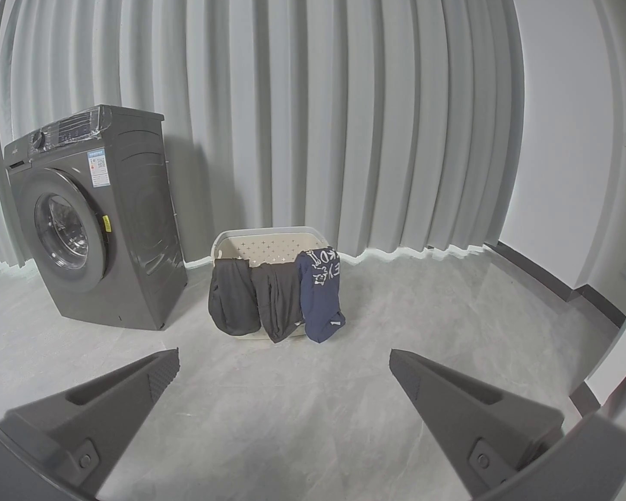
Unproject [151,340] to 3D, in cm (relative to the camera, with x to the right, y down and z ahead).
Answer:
(-61.9, 36.4, 71.0)

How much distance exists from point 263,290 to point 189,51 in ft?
3.888

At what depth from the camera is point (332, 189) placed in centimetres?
118.8

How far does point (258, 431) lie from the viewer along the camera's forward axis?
50.3 cm

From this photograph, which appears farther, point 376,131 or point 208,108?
point 376,131

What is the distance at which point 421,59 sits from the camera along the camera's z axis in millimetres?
946

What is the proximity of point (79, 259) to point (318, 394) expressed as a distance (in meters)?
1.003

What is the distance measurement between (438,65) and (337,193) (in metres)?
0.954

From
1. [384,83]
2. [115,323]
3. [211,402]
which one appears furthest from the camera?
[384,83]

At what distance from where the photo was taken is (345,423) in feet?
1.788

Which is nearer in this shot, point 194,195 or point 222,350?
point 222,350

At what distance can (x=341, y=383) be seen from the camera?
0.663 meters

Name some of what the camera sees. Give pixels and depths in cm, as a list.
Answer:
- navy printed garment (320, 292): 65.9 cm
- dark grey front-loading washing machine (94, 214): 47.4 cm
- cream perforated laundry basket (263, 239): 87.2 cm

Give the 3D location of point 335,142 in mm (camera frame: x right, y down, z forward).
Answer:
(123, -542, 1076)

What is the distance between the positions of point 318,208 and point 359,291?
1.612ft

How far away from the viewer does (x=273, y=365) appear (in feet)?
2.319

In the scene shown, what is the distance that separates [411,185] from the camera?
4.205 feet

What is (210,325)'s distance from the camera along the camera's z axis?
83.4 centimetres
